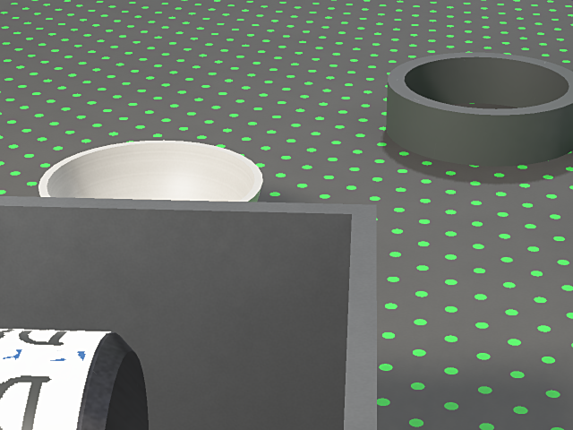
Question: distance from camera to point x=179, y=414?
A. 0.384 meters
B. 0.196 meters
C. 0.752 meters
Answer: A. 0.384 meters

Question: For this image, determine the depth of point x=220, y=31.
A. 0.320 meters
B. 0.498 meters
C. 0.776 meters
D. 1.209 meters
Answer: C. 0.776 meters

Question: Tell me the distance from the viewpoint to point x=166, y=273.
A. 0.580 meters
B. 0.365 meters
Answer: B. 0.365 meters

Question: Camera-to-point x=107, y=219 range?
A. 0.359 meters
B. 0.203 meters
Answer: A. 0.359 meters

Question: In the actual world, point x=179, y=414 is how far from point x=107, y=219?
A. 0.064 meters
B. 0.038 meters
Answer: A. 0.064 meters

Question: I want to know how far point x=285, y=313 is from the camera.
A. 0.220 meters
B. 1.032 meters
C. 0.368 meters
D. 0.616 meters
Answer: C. 0.368 meters

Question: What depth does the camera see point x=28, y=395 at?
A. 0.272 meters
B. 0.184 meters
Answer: A. 0.272 meters

